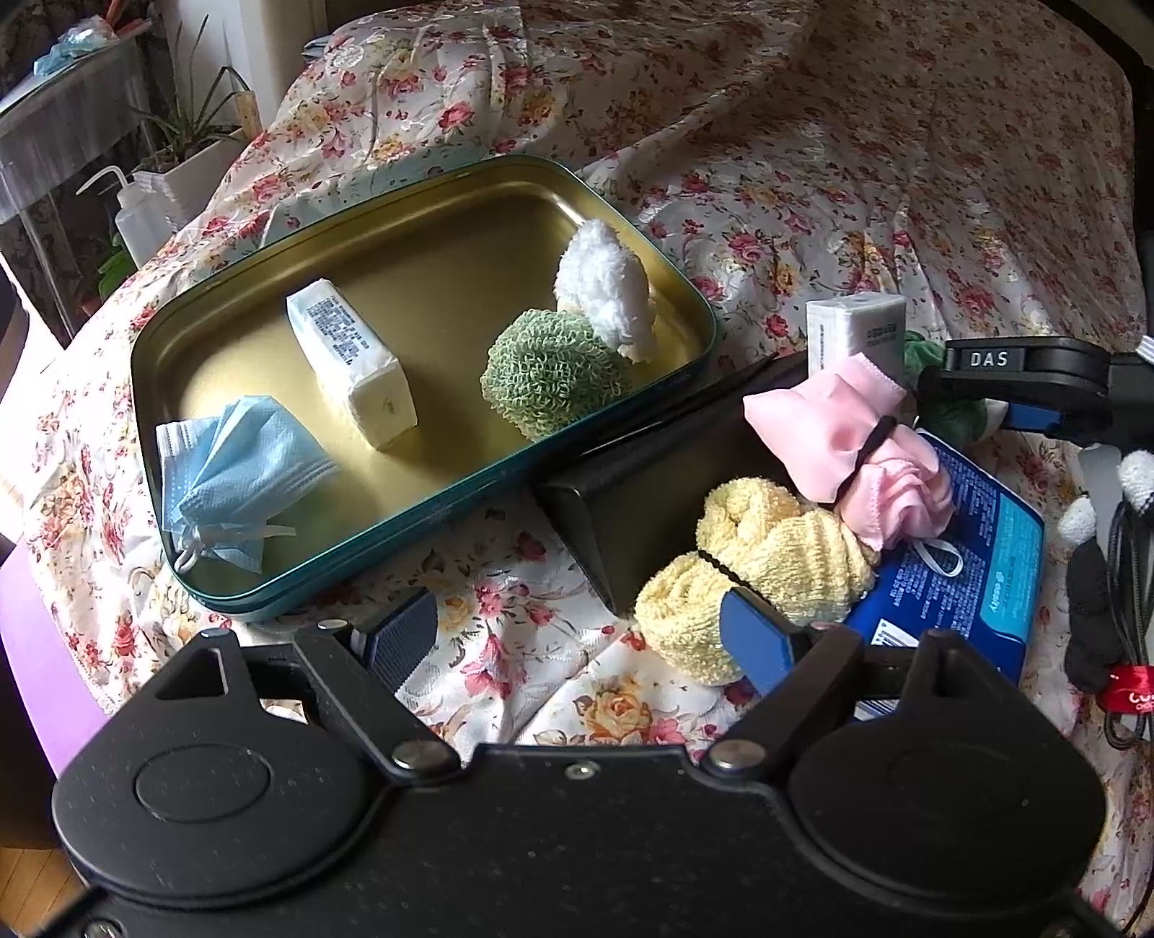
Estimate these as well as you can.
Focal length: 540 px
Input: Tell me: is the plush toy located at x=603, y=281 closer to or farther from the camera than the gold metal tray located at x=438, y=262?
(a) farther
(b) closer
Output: b
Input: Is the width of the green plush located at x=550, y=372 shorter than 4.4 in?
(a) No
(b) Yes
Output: b
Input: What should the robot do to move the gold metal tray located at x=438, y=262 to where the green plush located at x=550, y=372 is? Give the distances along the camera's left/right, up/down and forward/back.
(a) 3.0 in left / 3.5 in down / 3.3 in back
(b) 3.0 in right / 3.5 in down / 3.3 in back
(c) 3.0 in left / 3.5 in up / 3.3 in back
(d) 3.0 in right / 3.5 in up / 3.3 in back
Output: b
